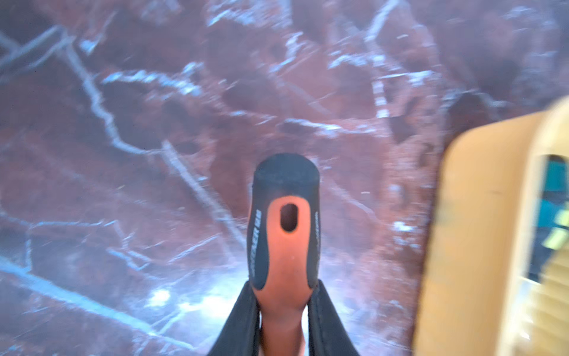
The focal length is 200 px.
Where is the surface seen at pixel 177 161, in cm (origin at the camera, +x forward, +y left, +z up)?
(13.1, 7.0, 0.9)

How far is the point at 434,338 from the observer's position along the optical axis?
6.20 inches

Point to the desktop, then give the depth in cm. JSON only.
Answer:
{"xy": [123, 155], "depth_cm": 12.4}

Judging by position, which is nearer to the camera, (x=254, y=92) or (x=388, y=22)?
(x=254, y=92)

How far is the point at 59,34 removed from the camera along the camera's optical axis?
115 mm

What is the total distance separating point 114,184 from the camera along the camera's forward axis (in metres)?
0.12

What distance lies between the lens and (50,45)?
0.12m

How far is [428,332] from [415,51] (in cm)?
21.9

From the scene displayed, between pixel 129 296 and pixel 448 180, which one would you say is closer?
pixel 129 296

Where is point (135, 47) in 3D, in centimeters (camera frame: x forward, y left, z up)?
(12.4, 9.1, 7.6)

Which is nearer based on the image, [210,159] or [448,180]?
[210,159]

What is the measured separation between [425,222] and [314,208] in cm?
15.9

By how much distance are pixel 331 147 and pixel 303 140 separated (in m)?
0.02

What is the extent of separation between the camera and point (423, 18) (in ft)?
0.55

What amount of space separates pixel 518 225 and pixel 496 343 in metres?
0.06

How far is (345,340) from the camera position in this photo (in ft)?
0.20

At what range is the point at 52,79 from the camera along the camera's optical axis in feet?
0.38

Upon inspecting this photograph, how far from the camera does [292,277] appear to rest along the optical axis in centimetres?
6.8

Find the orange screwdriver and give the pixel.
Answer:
[286, 246]
